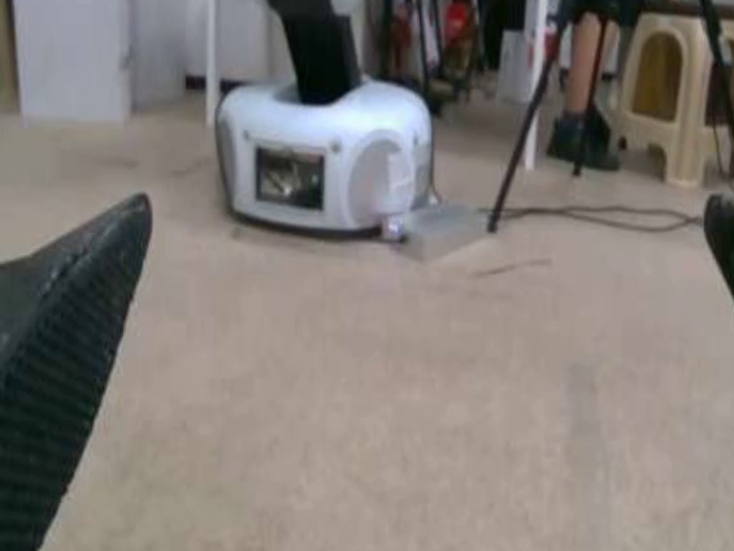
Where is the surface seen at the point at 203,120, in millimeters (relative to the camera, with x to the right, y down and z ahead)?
(-569, -406, 2183)

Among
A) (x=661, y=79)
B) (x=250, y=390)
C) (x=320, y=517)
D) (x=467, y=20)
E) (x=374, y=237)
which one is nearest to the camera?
(x=320, y=517)

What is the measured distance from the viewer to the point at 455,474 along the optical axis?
81.5 cm

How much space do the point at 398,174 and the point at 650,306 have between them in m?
0.565

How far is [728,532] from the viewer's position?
2.483 feet

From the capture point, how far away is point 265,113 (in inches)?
54.78

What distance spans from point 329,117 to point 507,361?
0.580 meters

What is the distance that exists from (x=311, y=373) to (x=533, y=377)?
34.8 cm

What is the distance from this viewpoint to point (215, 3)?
203.9 cm

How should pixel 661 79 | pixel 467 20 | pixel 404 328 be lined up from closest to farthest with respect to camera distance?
pixel 404 328 < pixel 661 79 < pixel 467 20

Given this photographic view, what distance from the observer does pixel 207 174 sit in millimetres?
1717

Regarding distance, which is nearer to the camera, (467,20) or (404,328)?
(404,328)

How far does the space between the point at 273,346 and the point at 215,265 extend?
289mm

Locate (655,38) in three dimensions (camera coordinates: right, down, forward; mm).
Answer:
(899, -555, 1926)

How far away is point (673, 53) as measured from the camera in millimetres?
1934

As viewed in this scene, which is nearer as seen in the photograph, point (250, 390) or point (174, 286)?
point (250, 390)

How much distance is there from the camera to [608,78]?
2066 millimetres

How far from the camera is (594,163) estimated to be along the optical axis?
200.7 cm

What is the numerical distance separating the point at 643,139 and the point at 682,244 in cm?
50.4

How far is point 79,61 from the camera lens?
2.027 meters

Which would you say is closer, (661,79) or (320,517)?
(320,517)

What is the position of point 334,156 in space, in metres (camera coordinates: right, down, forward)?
(-0.071, -0.194, 1.364)

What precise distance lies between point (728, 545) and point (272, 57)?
2.067 metres
